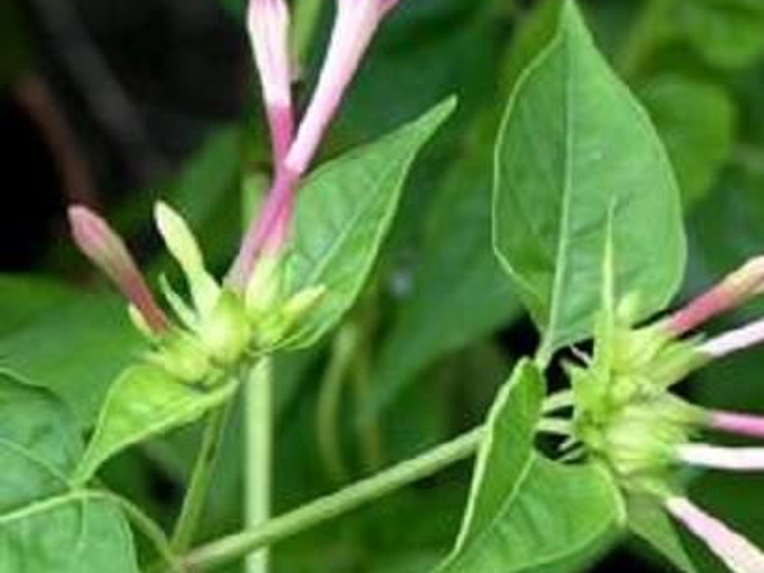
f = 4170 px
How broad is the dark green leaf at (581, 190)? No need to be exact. Approximately 2 cm.
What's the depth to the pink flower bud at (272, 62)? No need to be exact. Maybe 44 cm.
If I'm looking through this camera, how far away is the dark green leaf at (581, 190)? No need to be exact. That's 46 cm.
